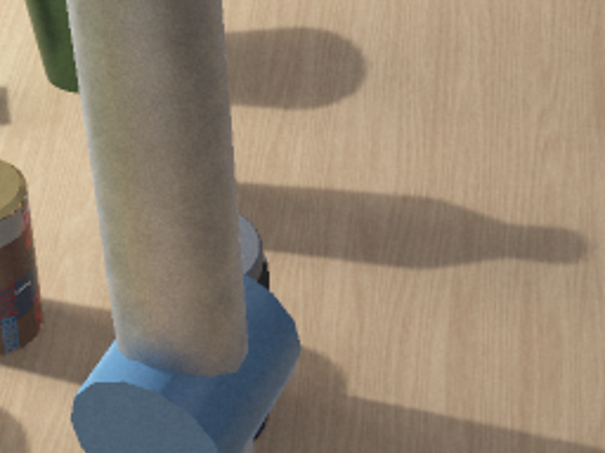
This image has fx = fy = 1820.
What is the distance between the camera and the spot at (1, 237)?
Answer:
111.1 cm
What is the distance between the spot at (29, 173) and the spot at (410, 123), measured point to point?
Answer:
28.3 cm
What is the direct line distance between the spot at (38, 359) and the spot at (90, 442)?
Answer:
25.7 cm
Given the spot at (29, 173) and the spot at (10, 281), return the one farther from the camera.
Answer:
the spot at (29, 173)
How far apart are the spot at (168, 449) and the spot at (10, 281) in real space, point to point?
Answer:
27.2 cm
